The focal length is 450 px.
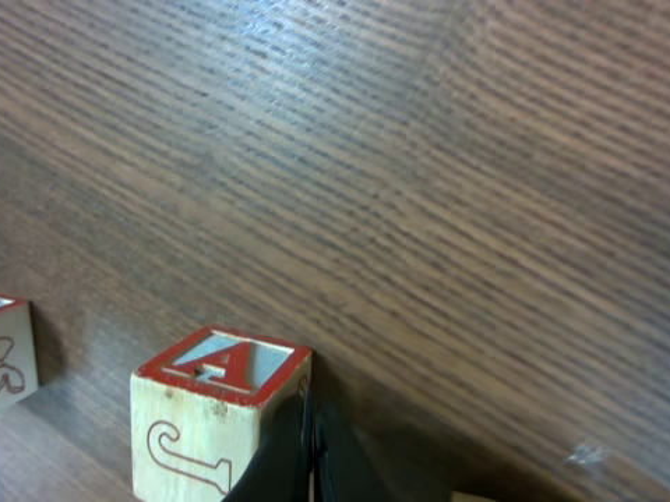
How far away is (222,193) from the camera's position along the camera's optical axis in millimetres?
109

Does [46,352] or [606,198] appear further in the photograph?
[46,352]

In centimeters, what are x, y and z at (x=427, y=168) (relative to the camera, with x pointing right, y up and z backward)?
(1.9, 1.7, -9.5)

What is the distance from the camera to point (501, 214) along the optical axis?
0.307 feet

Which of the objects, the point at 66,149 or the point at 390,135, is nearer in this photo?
the point at 390,135

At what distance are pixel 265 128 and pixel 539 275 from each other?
6.7 cm

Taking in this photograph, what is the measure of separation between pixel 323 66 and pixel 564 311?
72 mm

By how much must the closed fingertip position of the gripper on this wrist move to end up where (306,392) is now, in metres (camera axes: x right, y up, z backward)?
(-0.002, 0.001, -0.013)

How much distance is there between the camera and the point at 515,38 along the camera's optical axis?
0.086 m

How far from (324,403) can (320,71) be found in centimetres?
6.9

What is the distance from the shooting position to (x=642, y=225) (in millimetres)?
87

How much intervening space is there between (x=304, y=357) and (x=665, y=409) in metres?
0.074

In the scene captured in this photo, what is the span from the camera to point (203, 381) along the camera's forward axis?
94 mm

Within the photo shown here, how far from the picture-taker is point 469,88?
0.090 metres

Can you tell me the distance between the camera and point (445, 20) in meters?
0.089

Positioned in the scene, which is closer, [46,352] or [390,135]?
[390,135]

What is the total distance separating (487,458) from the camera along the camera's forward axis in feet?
0.342

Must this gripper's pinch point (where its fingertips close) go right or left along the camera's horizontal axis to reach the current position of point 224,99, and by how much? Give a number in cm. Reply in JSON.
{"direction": "left", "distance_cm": 2.1}

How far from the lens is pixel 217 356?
0.340 feet

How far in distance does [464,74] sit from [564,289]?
47 millimetres

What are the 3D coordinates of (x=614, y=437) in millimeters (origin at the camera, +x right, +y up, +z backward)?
(58, -39, -96)

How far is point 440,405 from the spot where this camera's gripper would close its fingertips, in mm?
31

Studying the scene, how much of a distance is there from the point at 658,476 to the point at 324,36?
0.114 metres

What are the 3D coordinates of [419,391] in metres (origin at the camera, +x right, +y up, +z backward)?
(0.019, -0.032, -0.106)

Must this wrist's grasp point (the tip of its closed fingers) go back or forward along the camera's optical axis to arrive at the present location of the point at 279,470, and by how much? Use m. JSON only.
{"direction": "back", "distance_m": 0.033}
